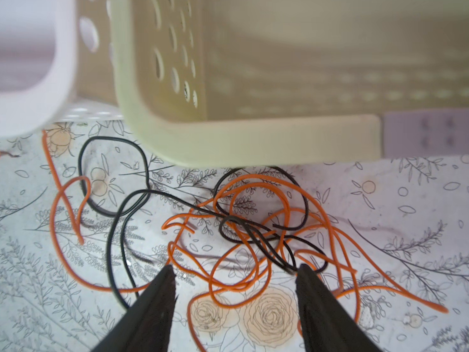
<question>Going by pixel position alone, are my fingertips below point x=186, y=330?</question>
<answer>No.</answer>
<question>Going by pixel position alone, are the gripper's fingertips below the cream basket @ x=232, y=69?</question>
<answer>Yes.</answer>
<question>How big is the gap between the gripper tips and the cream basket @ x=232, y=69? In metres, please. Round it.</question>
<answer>About 0.11 m from the cream basket @ x=232, y=69.</answer>
